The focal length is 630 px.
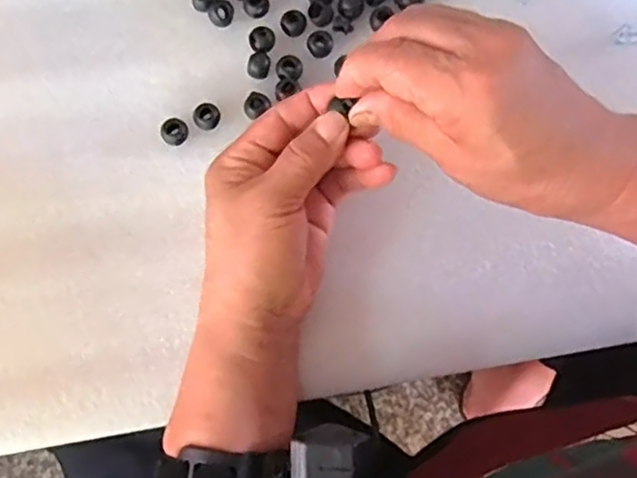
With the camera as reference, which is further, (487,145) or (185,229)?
(185,229)

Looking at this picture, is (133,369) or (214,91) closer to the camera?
(133,369)

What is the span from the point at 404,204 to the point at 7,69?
0.813 ft

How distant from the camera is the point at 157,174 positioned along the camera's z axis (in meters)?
0.36

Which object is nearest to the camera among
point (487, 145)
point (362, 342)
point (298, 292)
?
point (487, 145)

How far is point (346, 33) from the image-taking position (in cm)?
38.0

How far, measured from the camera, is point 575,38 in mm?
390

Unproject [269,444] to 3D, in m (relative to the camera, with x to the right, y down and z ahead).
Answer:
(-0.024, 0.098, 0.304)

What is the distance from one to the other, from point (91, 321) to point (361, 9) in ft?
0.79

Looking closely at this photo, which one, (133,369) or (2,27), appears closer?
(133,369)

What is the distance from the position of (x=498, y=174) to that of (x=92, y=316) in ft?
0.73

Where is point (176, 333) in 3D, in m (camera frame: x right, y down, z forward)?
(-0.078, 0.052, 0.345)

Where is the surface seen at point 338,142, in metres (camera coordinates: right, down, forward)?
(0.010, -0.047, 0.308)

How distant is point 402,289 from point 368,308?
0.02 meters

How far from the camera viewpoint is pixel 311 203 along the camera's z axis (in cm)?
34.0

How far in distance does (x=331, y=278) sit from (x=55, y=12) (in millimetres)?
237

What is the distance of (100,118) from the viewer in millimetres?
367

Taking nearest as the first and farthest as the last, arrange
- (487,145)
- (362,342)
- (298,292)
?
(487,145)
(298,292)
(362,342)

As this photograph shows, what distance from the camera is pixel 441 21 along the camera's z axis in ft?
0.88

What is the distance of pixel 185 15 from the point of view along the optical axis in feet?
1.27

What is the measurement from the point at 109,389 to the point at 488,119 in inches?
9.23

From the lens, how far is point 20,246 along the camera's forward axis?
13.33 inches

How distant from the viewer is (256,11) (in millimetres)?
382
